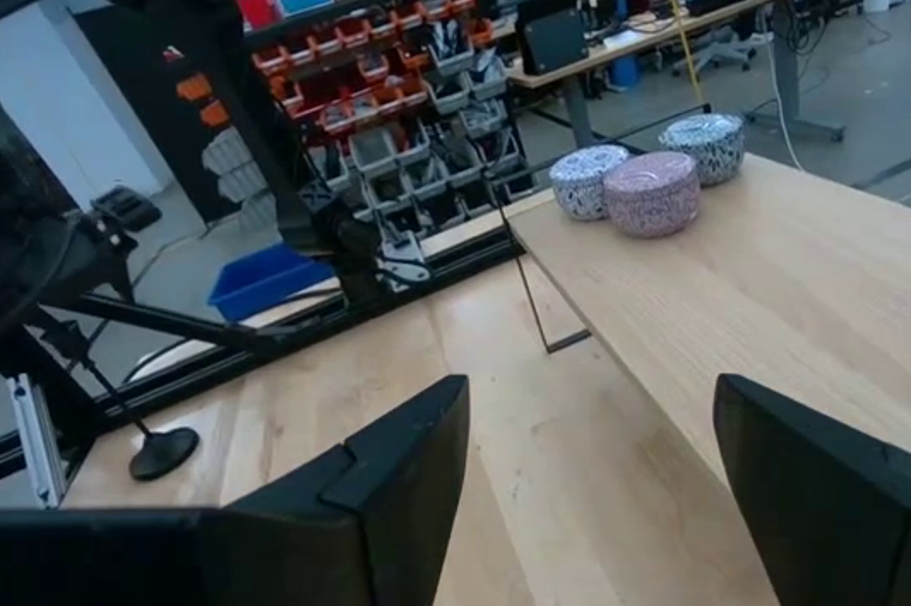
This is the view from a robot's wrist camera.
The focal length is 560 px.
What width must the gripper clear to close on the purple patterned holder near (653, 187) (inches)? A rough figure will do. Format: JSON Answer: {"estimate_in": 2}
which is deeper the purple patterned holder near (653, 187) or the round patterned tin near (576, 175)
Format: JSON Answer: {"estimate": "round patterned tin"}
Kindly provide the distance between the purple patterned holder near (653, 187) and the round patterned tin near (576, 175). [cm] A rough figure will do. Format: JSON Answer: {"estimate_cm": 7}
